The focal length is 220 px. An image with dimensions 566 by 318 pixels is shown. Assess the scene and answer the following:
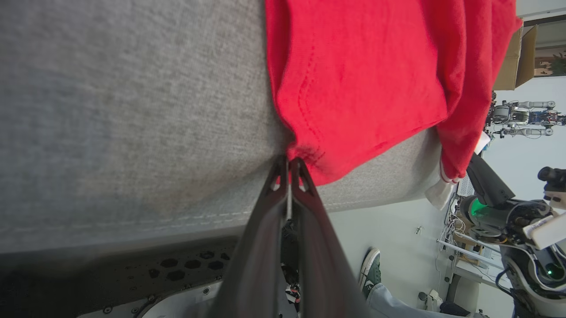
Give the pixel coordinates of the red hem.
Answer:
(305, 153)

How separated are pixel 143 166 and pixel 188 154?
1.3 cm

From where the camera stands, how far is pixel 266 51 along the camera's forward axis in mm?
70

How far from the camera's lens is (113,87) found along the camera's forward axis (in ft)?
0.163

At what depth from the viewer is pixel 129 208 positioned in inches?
2.51

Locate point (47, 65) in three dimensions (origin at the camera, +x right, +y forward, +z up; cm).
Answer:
(-4.8, 4.1, 1.8)

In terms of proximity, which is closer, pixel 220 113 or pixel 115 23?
pixel 115 23

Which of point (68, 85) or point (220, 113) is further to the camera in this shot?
point (220, 113)

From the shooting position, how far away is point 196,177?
0.074 meters

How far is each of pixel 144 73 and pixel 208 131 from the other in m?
0.024

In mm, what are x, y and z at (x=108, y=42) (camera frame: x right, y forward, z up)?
(-39, 46, 24)

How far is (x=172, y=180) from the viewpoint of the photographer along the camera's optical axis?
0.226 feet

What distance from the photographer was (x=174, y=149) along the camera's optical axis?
6.5 cm

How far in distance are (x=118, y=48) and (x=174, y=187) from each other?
0.138ft

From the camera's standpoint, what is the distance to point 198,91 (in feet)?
0.206

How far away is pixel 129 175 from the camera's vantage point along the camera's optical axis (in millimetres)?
60

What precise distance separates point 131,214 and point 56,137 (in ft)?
0.099
